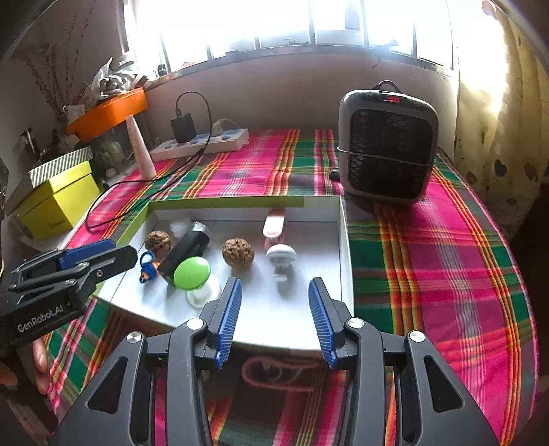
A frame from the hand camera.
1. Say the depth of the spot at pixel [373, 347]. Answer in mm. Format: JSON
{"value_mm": 62}
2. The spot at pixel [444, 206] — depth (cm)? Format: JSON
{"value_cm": 22.6}
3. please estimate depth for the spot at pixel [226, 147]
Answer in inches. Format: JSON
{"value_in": 16.1}
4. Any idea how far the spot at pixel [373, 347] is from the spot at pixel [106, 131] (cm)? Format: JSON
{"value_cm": 66.1}
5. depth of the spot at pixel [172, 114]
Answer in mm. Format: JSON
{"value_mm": 520}
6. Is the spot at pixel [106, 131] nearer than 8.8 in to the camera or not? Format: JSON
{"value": false}
